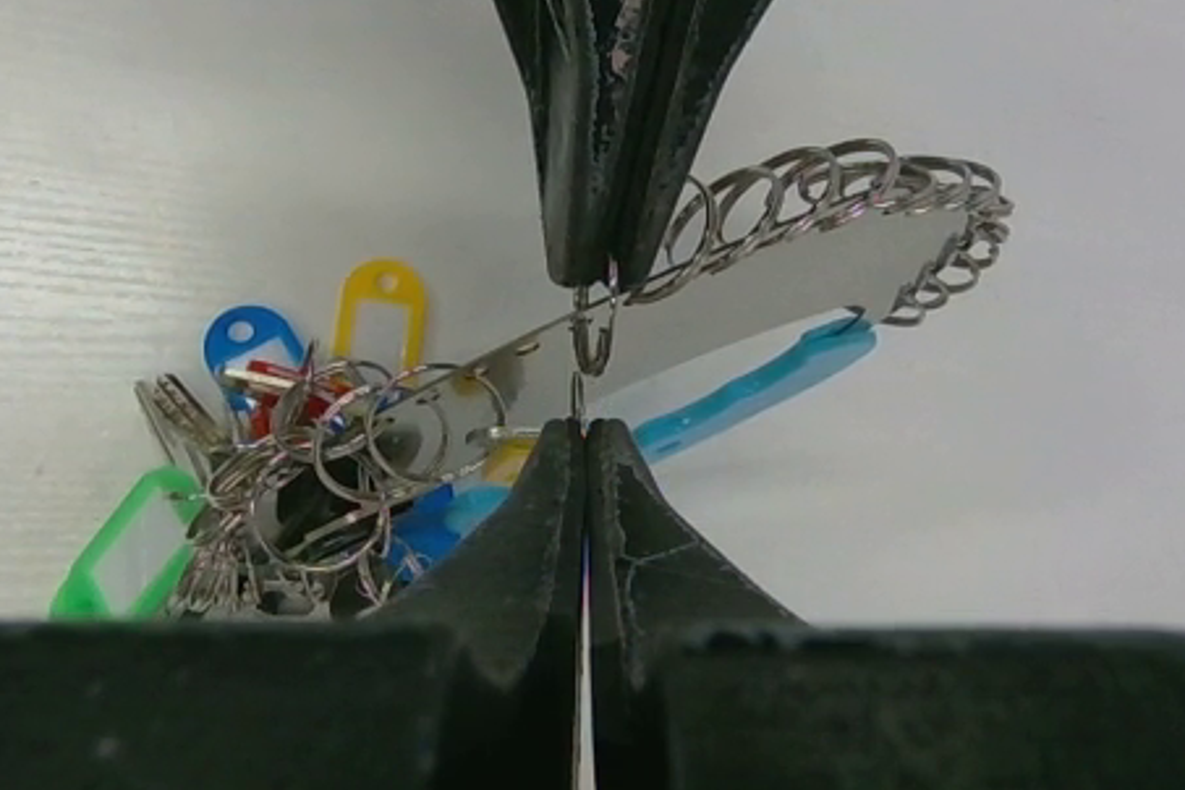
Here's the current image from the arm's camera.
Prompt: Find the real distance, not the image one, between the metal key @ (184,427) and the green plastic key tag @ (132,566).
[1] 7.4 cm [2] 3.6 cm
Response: 2

